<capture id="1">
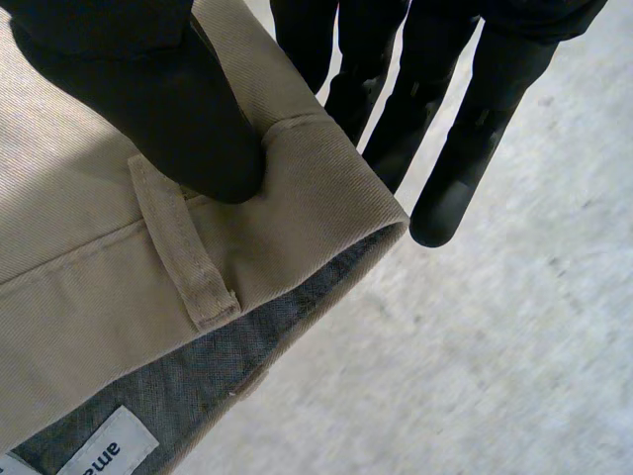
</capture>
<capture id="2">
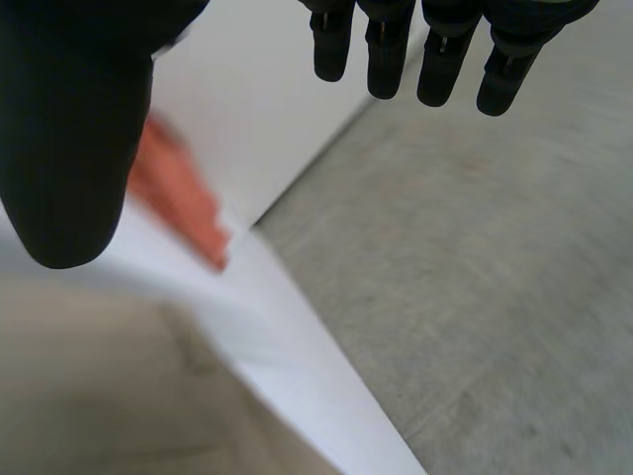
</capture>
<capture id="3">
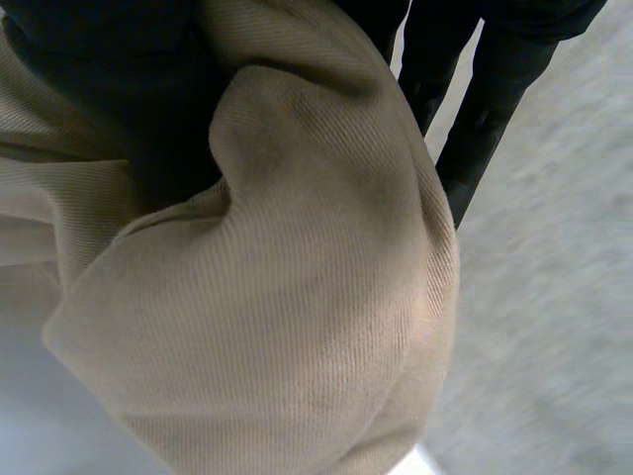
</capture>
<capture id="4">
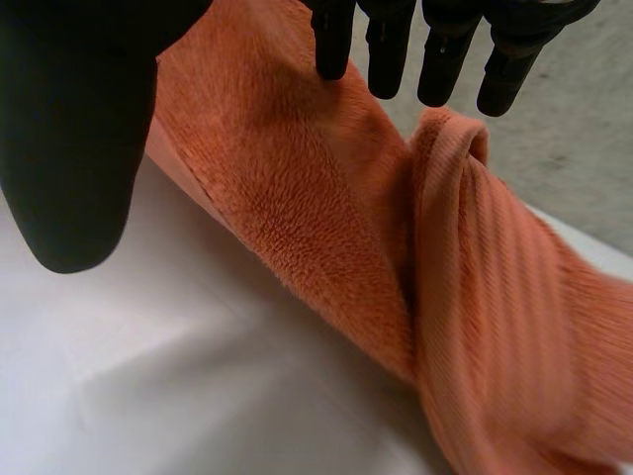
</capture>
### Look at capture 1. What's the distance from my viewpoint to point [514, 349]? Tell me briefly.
It's roughly 65.0 cm from the lens.

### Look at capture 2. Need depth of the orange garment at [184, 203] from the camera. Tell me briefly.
Roughly 54.8 cm from the viewpoint.

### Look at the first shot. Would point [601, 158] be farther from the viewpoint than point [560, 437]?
Yep

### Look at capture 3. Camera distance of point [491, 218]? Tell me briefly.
Maybe 53.7 cm.

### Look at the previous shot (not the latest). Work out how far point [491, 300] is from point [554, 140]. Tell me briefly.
About 23.3 cm.

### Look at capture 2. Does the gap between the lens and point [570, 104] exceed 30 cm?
Yep

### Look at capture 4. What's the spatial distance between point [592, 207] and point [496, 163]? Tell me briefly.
It comes to 14.5 cm.

